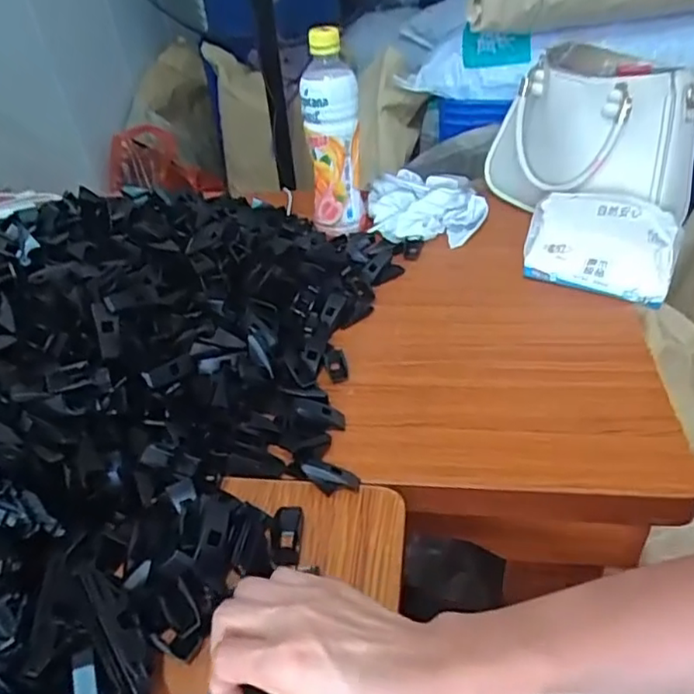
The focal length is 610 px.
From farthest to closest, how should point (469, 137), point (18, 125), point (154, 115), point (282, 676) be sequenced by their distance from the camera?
1. point (154, 115)
2. point (18, 125)
3. point (469, 137)
4. point (282, 676)

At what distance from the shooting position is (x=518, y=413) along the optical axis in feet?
1.567

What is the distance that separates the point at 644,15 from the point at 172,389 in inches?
34.41

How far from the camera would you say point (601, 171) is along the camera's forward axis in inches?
24.27

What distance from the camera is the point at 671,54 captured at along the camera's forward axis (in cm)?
91.7

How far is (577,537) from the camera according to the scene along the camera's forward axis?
0.471 m

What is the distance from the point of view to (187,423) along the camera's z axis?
46.5 centimetres

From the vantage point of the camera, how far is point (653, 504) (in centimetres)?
41.1

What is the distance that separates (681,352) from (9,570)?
0.746 metres

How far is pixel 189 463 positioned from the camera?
429 millimetres

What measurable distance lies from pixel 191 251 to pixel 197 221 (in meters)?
0.054

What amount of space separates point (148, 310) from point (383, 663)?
315mm

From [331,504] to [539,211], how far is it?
1.208ft

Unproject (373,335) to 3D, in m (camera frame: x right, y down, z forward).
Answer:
(0.025, -0.010, 0.565)

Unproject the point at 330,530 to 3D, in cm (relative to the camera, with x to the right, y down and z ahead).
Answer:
(-1.1, 12.0, 40.0)

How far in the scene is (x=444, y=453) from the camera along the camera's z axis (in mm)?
451

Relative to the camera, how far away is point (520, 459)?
1.445ft

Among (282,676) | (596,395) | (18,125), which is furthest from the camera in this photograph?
(18,125)

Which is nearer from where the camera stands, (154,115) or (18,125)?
(18,125)

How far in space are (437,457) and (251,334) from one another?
0.608 ft

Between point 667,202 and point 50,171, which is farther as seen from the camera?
point 50,171

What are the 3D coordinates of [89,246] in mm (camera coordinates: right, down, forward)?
(-212, -83, 507)

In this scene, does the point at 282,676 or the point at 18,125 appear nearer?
the point at 282,676
